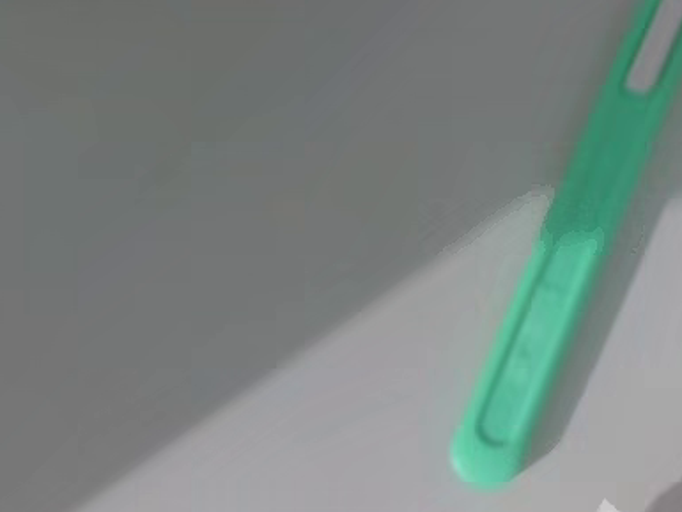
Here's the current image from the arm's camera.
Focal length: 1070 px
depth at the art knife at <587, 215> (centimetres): 23.8
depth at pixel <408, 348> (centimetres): 24.1
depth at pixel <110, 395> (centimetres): 24.6
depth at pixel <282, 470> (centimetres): 23.8
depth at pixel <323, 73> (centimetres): 26.0
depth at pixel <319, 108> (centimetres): 25.8
